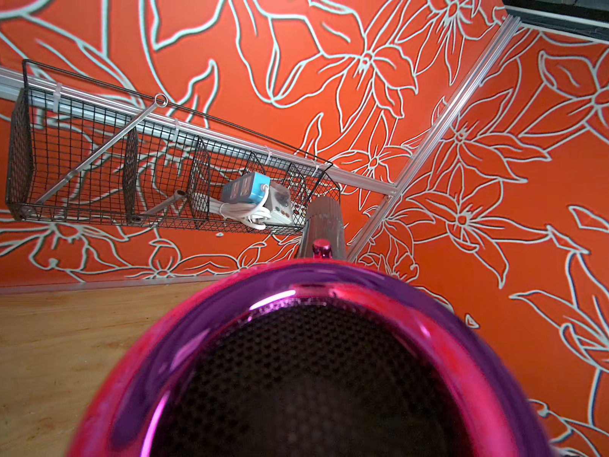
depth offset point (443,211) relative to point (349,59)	20.8 centimetres
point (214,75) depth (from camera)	47.3 centimetres
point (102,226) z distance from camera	53.5 centimetres
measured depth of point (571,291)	57.5 centimetres
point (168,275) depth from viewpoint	69.2 centimetres
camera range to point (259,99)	53.5 centimetres
